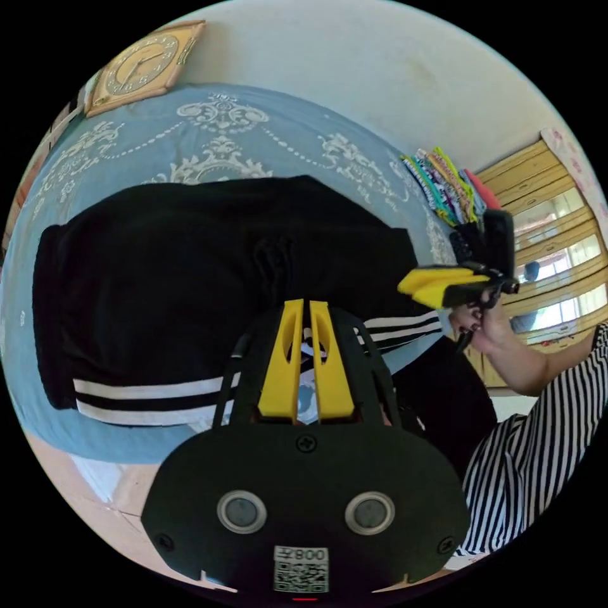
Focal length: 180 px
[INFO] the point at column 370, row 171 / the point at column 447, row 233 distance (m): 0.71
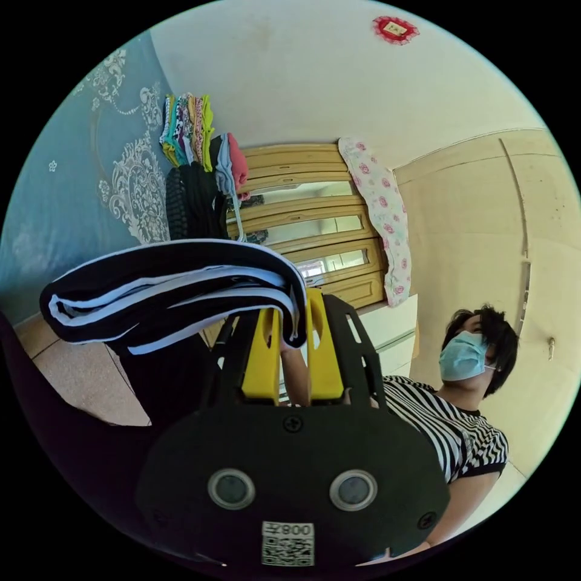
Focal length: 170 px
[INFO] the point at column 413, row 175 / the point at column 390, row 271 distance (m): 2.14
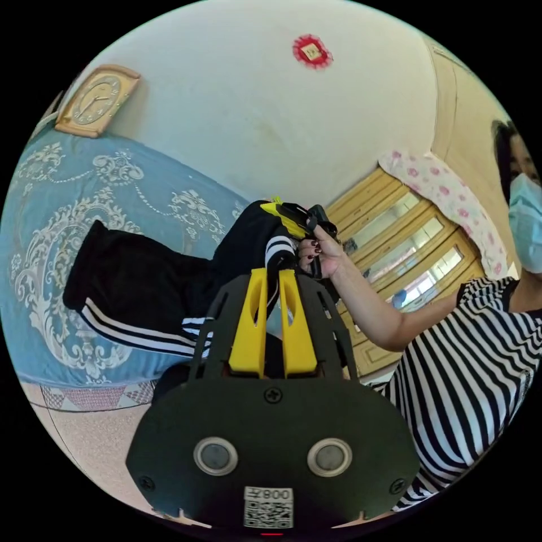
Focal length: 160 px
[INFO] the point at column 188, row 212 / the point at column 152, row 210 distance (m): 0.21
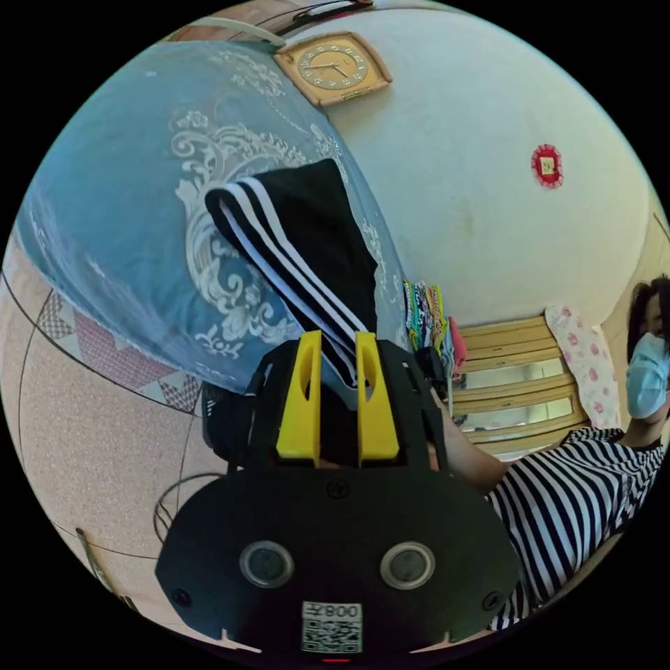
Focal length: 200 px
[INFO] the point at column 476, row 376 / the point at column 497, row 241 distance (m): 1.47
